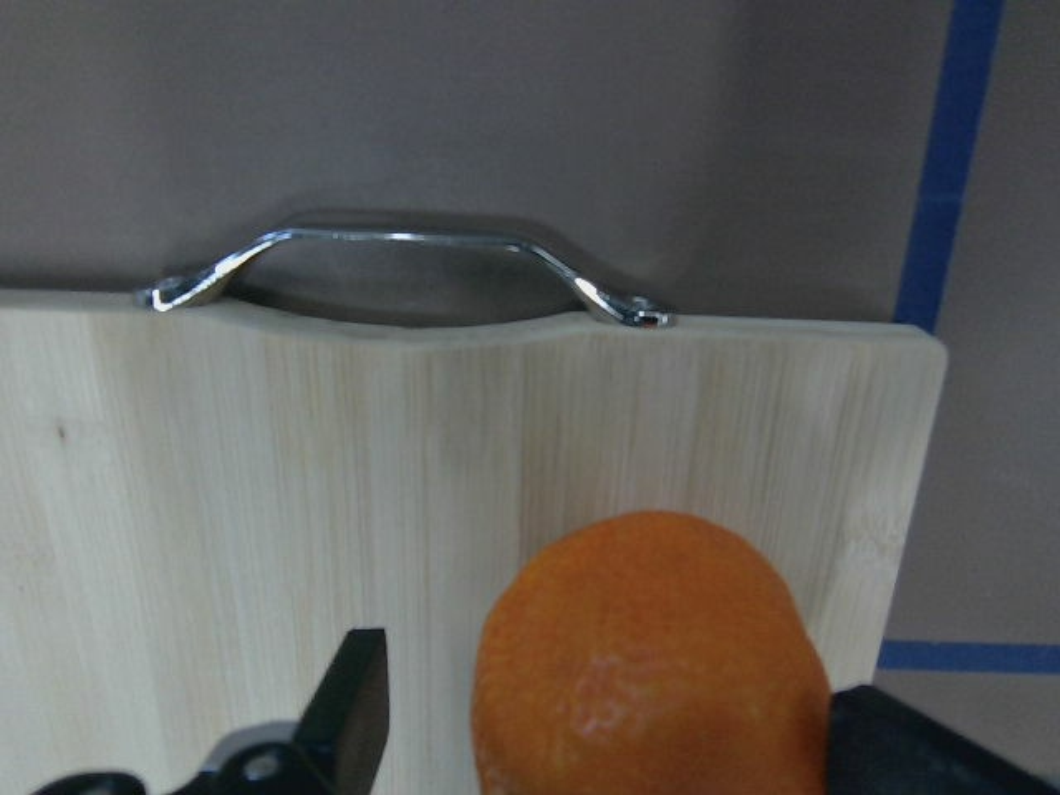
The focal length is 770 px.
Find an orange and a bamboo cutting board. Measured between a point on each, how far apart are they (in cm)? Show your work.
Orange: at (650, 663), depth ≈ 13.0 cm
Bamboo cutting board: at (240, 484), depth ≈ 18.5 cm
Offset across the image ≈ 9.4 cm
Depth offset = 18.5 - 13.0 = 5.5 cm
Straight-line distance = sqrt(offset across the image^2 + depth offset^2) = sqrt(9.4^2 + 5.5^2) = 10.9 cm
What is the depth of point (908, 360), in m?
0.167
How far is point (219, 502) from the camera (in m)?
0.187
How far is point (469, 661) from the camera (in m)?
0.201
